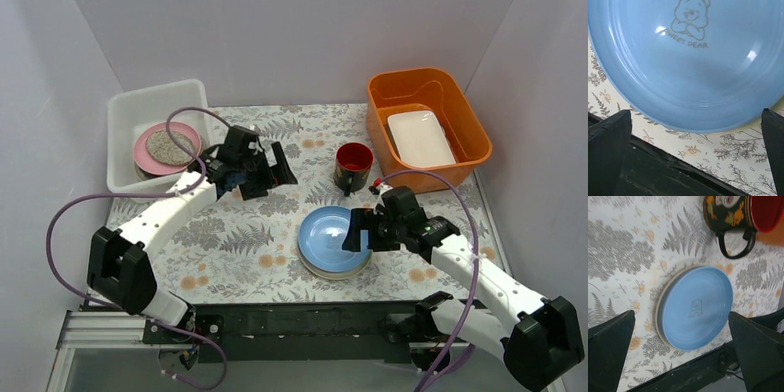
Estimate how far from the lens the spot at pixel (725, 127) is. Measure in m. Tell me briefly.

The depth is 0.190m.

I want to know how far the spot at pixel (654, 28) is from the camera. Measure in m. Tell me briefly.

About 0.212m.

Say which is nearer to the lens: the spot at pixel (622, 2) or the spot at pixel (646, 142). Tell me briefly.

The spot at pixel (622, 2) sits closer.

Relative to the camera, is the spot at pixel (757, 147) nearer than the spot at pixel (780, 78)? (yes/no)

no

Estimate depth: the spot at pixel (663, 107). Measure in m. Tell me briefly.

Looks like 0.230m.

